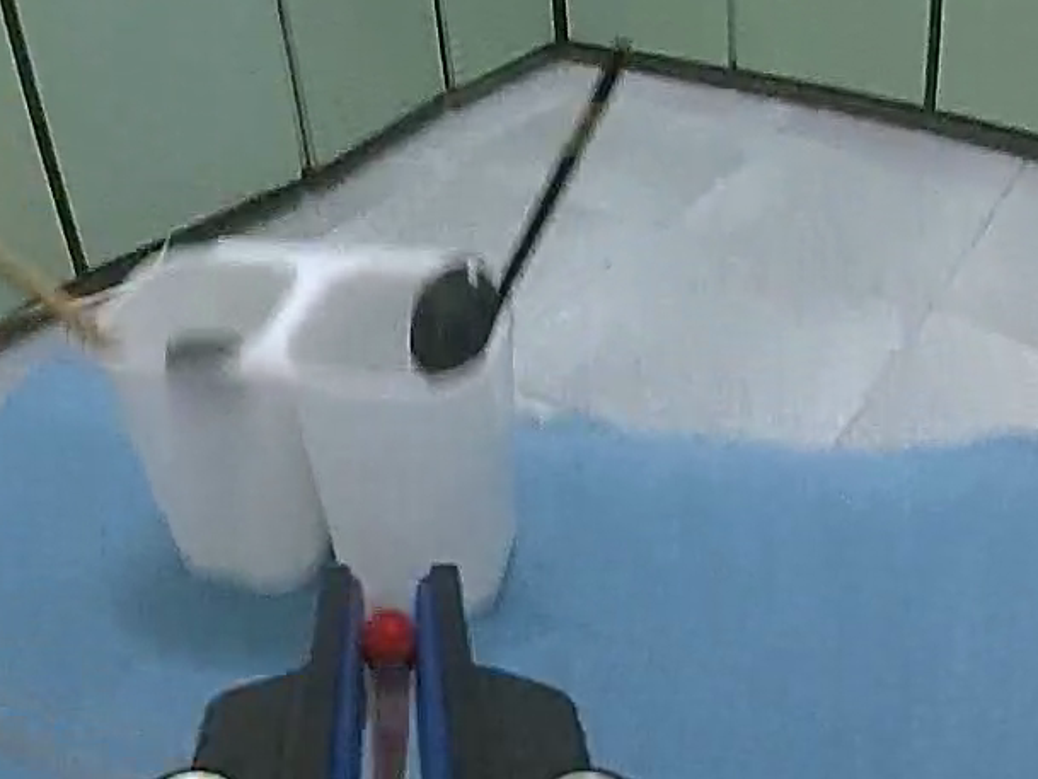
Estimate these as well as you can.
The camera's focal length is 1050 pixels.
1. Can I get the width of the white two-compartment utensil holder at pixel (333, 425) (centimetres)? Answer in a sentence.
Measured across, the white two-compartment utensil holder at pixel (333, 425) comes to 14.2 centimetres.
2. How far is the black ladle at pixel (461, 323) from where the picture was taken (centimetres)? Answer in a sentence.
The black ladle at pixel (461, 323) is at a depth of 36.5 centimetres.
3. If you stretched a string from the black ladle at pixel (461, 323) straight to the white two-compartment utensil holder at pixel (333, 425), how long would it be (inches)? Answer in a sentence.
A straight line from the black ladle at pixel (461, 323) to the white two-compartment utensil holder at pixel (333, 425) would be 2.3 inches long.
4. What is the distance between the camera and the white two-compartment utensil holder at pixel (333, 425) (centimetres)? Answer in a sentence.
Seen from the camera, the white two-compartment utensil holder at pixel (333, 425) lies at a depth of 34.7 centimetres.
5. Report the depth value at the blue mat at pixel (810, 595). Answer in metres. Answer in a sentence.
The distance from the camera to the blue mat at pixel (810, 595) is 0.378 metres.
